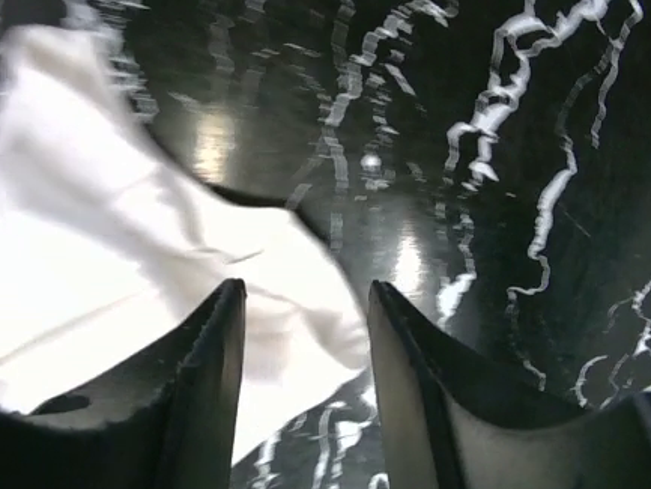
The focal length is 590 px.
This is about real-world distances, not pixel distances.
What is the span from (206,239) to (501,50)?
0.593 ft

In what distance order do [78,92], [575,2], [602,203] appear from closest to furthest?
[575,2] < [602,203] < [78,92]

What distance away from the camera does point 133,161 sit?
0.319 metres

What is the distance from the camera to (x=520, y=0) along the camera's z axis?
0.903 feet

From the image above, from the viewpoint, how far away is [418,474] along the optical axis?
80 mm

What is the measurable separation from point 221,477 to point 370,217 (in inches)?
9.00

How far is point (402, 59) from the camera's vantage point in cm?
29.3

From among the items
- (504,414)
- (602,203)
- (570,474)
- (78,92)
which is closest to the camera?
(570,474)

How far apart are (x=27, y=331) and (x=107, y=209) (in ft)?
0.314

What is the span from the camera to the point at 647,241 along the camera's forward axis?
29.9 centimetres

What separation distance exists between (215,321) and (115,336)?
0.857 ft

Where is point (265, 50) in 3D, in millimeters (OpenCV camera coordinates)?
(-32, -101, 303)

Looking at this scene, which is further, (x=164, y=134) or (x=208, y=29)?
(x=164, y=134)

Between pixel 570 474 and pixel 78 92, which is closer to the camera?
pixel 570 474

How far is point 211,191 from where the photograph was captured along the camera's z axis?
0.328 metres

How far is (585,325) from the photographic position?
317 mm

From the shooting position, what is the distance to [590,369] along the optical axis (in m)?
0.324

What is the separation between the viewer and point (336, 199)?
0.320 metres

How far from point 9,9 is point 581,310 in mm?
355

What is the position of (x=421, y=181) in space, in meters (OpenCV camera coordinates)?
(0.050, -0.033, 0.309)

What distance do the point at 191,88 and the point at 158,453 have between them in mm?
280

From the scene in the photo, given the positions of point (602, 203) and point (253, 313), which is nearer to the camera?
point (602, 203)

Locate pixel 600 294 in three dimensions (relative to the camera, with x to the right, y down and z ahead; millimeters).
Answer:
(144, 26, 311)
